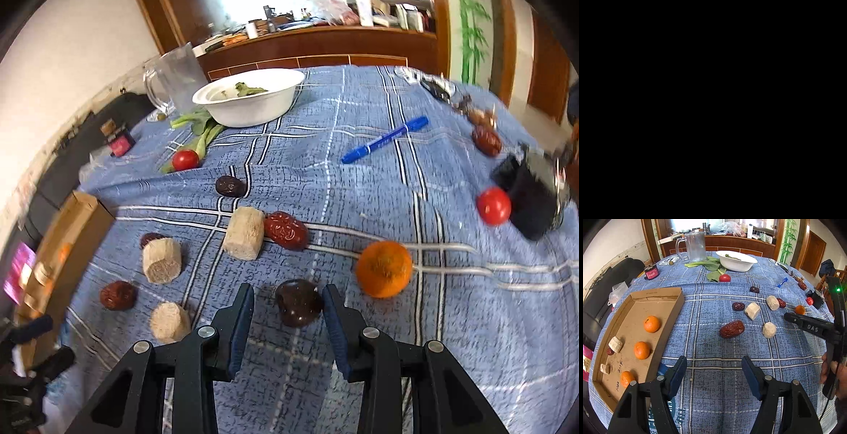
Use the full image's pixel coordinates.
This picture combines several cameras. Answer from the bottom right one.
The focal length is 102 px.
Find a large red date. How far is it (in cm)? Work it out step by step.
Pixel: (731, 329)
Opposite edges: (720, 335), (743, 324)
Apparent size = √((743 - 720)² + (335 - 324)²) = 25 px
True size ≈ 4.5 cm
Distance from the camera = focal length × true size / apparent size = 102 × 4.5 / 25 = 18.4 cm
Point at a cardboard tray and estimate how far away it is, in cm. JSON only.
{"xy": [675, 311], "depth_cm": 19.0}
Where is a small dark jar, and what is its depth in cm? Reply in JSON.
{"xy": [651, 272], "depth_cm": 30.5}
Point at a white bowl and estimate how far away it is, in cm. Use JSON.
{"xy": [736, 261], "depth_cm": 25.8}
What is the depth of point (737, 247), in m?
0.637
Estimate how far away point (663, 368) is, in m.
0.152
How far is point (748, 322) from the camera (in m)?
0.198
